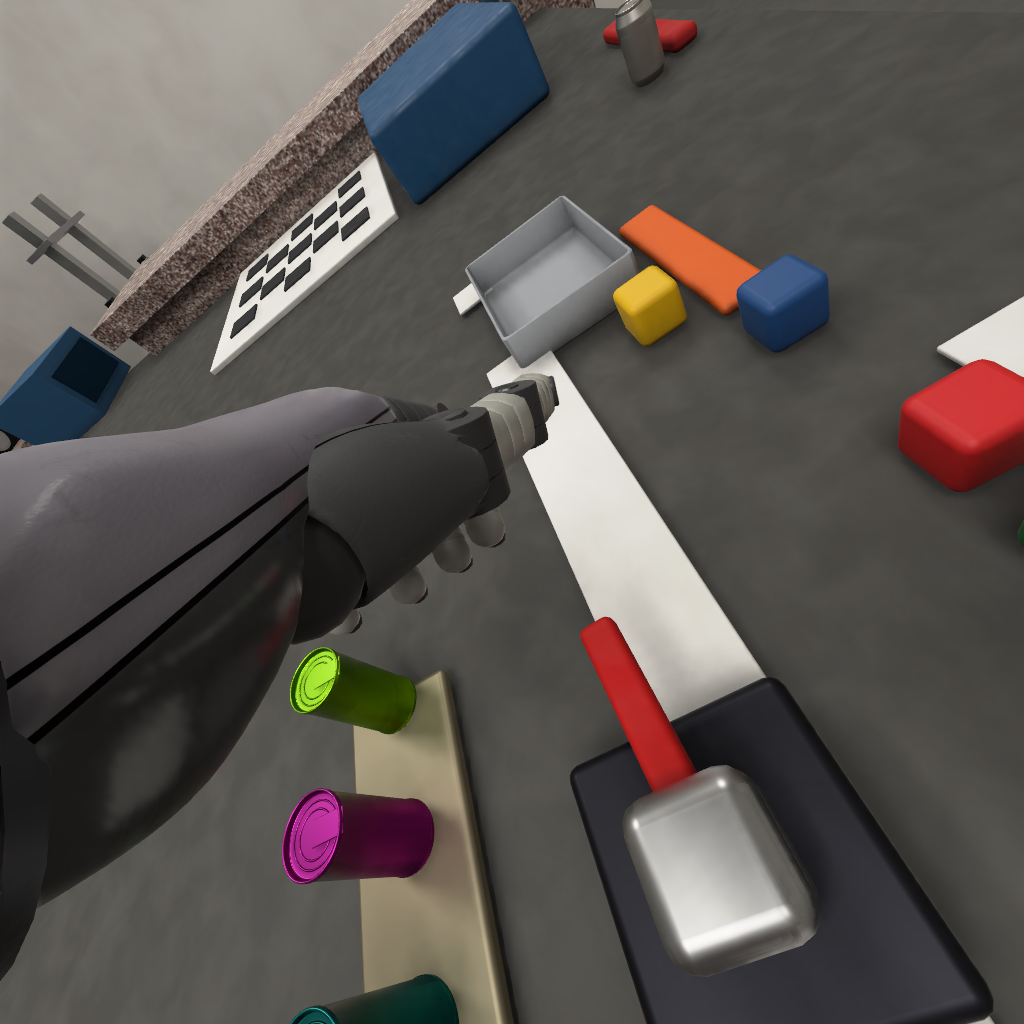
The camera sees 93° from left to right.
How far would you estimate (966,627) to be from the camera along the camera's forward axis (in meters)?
0.254

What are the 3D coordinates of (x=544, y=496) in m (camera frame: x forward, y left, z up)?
(0.441, -0.029, 0.014)

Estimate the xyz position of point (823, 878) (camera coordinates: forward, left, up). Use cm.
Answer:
(20.3, -13.0, -15.3)

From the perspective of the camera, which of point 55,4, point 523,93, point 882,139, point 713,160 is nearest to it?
point 882,139

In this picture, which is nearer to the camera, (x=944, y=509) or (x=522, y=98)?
(x=944, y=509)

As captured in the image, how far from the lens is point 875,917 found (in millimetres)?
190

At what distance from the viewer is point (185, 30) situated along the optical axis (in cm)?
304.6

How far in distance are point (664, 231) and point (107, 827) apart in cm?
64.1

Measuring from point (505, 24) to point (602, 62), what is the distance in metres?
0.196

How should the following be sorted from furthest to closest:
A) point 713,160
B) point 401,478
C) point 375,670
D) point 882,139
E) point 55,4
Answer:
point 55,4
point 713,160
point 882,139
point 375,670
point 401,478

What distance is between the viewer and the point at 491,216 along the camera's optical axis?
850mm

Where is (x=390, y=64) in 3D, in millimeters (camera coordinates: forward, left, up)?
(1411, 353, 1300)

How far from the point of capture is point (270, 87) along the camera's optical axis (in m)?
3.321

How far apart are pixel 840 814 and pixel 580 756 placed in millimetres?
151

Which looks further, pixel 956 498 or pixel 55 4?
pixel 55 4

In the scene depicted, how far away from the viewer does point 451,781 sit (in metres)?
0.340

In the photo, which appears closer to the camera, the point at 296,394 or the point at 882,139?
the point at 296,394

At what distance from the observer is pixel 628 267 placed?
0.503 metres

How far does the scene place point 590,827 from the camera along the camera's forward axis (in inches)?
10.14

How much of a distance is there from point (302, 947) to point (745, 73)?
1.058m

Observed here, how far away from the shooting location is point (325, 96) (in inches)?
62.84

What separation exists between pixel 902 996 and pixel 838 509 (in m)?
0.236

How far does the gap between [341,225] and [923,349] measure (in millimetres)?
1373
